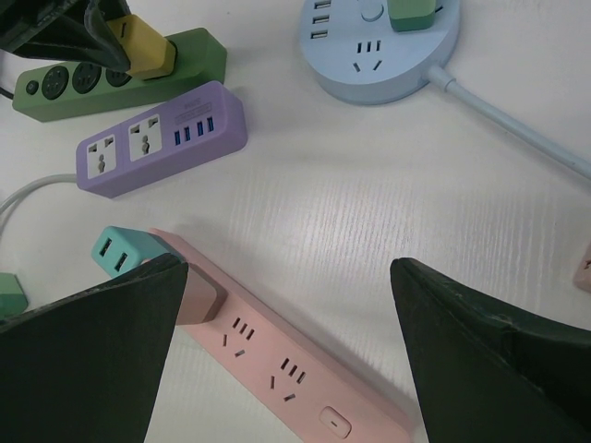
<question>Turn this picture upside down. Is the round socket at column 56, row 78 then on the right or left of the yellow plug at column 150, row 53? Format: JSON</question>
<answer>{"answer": "right"}</answer>
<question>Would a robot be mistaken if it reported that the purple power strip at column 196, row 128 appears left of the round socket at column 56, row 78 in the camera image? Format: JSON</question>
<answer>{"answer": "yes"}</answer>
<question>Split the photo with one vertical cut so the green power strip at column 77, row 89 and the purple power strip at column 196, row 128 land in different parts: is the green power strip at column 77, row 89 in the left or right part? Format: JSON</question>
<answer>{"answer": "left"}</answer>
